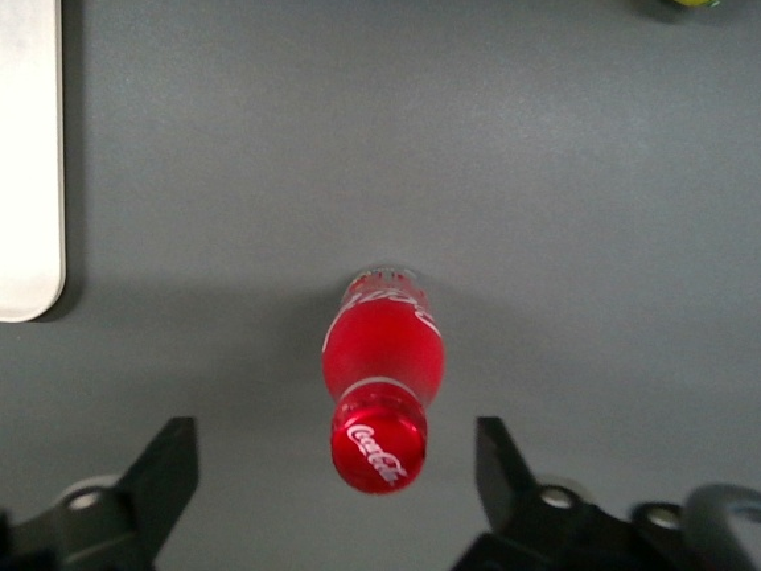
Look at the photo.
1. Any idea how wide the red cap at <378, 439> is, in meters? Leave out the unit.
0.027
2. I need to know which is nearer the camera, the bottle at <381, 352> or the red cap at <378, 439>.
red cap
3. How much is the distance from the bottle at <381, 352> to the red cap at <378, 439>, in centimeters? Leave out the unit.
4.2
